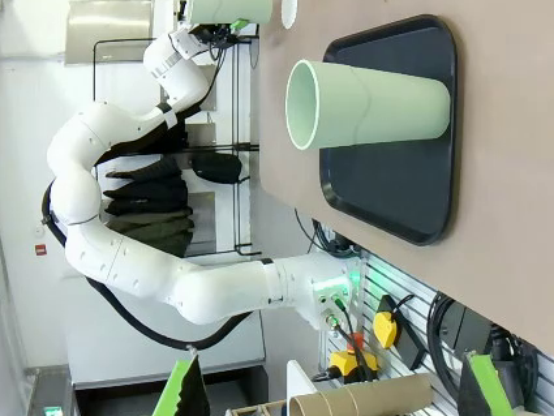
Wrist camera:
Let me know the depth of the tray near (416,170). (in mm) 534 mm
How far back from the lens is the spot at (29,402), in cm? 410.5 cm
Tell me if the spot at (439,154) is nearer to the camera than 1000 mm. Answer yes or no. yes
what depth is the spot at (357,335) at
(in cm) 96.9 cm
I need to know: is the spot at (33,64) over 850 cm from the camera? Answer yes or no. no
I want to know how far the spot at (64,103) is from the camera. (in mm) 4046 mm
